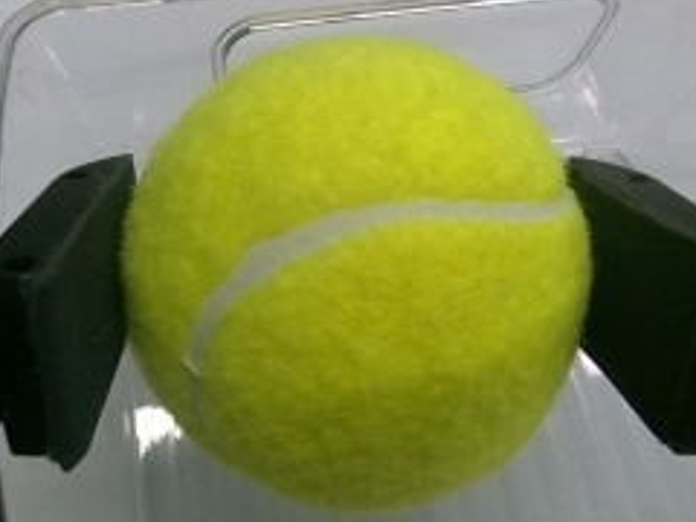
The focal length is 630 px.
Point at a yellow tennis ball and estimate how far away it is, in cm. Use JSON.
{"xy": [358, 268], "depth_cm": 7.5}
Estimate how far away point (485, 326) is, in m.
0.079
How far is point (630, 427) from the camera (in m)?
0.155
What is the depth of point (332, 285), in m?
0.076
